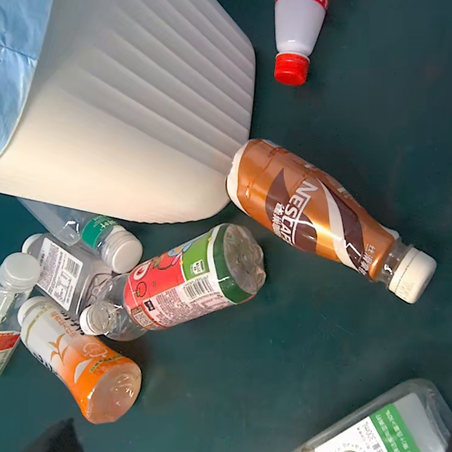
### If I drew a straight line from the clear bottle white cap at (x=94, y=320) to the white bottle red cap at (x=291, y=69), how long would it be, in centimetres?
Approx. 29.8 cm

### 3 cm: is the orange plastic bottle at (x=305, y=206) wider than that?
Yes

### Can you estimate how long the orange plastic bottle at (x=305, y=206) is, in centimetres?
Approx. 16.0 cm

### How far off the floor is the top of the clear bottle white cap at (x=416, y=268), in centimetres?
Approx. 3.3 cm

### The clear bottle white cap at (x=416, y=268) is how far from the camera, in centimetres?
Approx. 26.1 cm

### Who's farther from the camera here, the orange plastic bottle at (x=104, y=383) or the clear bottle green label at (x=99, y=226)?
The clear bottle green label

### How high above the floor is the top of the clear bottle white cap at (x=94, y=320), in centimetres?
Approx. 4.7 cm

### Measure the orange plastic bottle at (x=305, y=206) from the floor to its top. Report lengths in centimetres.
Approx. 6.5 cm

